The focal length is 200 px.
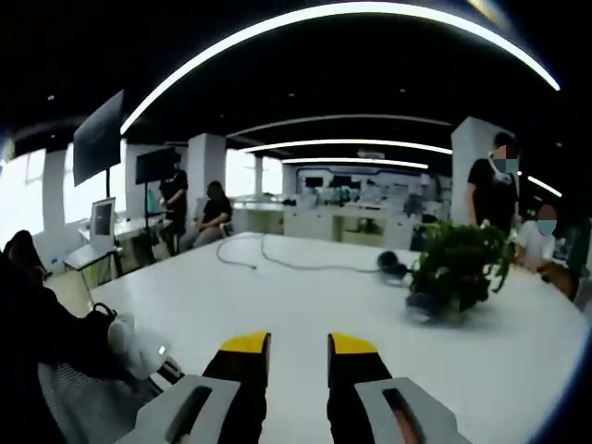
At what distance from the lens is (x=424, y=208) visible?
263.2 cm

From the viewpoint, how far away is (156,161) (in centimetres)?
151.9

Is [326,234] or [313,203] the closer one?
[326,234]

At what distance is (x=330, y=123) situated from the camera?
3.604 meters

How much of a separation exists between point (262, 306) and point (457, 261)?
0.573 meters

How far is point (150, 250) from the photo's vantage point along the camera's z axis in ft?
6.007

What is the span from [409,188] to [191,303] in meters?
4.734

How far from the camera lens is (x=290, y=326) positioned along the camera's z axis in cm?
45.5

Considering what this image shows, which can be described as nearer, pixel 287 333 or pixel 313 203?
pixel 287 333

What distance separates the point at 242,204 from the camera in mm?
3553

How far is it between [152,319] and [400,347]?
0.641 m

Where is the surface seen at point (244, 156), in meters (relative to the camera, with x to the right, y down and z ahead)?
(-1.375, -2.198, 4.784)

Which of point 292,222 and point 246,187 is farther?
point 246,187

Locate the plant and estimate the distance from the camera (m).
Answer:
(458,272), 0.400 m

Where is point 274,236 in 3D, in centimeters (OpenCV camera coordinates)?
(-15.1, -1.7, 135.2)

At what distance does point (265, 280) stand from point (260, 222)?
9.567 feet

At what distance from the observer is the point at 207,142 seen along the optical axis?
11.421 feet

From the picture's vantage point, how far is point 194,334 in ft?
1.270
